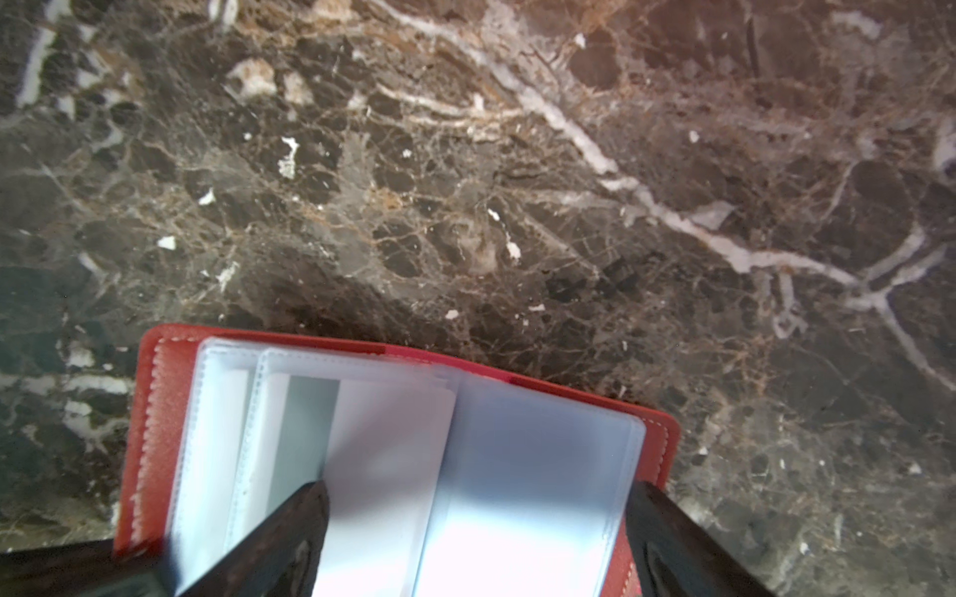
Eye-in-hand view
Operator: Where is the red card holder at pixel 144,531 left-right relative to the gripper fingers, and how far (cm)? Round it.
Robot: About 8 centimetres to the left.
